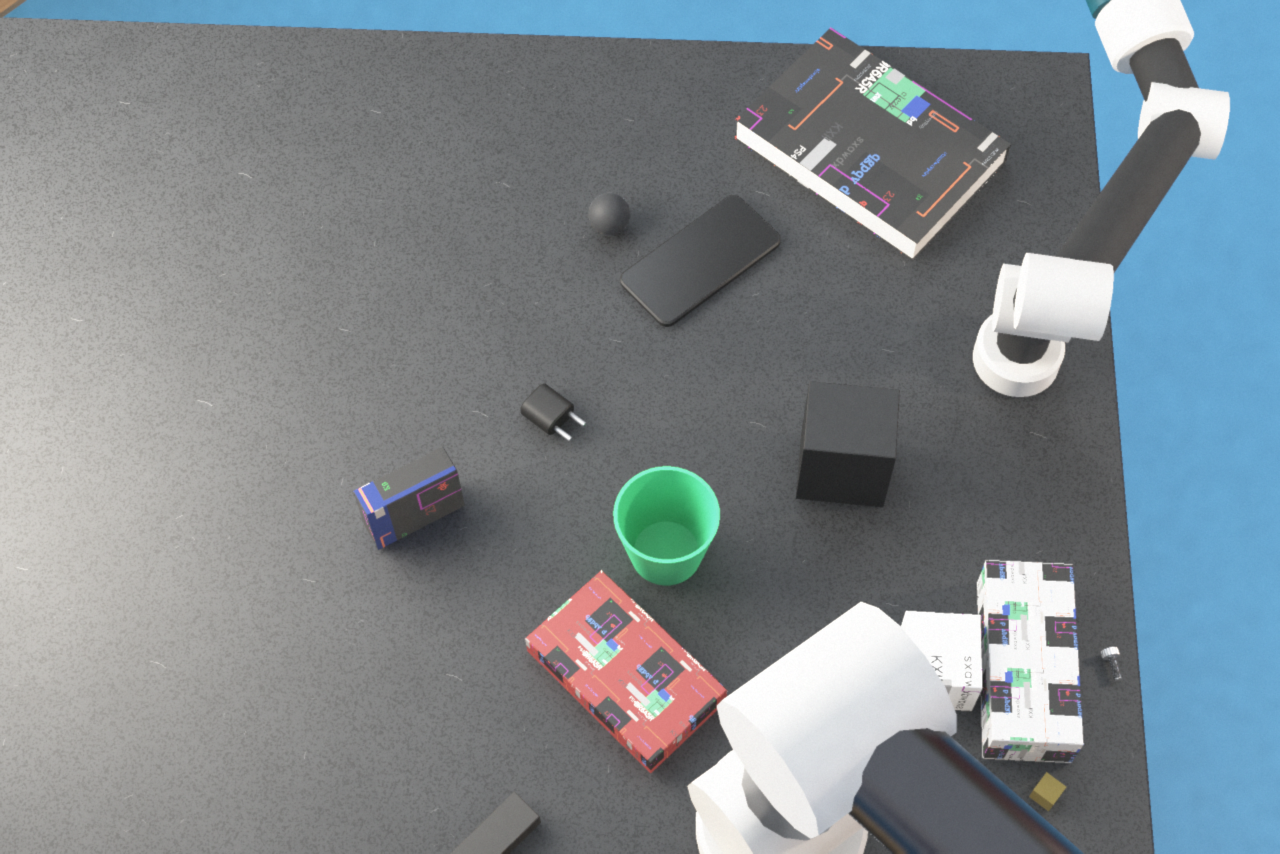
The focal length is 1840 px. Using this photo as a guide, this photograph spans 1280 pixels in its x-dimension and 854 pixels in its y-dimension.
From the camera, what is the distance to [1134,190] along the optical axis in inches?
58.26

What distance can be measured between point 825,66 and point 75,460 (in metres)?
0.796

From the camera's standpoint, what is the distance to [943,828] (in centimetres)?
110.5

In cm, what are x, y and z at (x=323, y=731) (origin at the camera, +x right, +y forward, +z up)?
(-26.1, 151.4, -25.1)

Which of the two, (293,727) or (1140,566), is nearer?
(293,727)

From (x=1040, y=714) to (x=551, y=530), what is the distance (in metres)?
0.440

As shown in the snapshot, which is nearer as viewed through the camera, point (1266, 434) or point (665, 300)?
point (665, 300)

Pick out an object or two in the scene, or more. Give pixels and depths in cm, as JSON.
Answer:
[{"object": "book", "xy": [872, 142], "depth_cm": 174.7}, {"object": "bolt", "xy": [1111, 657], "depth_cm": 152.8}]

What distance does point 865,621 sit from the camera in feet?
3.776

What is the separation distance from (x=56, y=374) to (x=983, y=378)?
83.9 centimetres

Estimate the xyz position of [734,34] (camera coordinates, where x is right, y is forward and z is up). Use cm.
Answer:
(13.9, 270.4, 57.7)

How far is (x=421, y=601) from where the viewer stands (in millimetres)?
1566

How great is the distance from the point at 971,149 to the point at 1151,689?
0.822m

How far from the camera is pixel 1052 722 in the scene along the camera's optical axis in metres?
1.461

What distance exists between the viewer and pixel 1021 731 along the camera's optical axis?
145.8 centimetres

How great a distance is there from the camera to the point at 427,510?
62.04 inches

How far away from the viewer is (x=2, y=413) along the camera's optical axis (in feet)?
5.423

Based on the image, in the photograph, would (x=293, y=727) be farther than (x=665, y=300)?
No
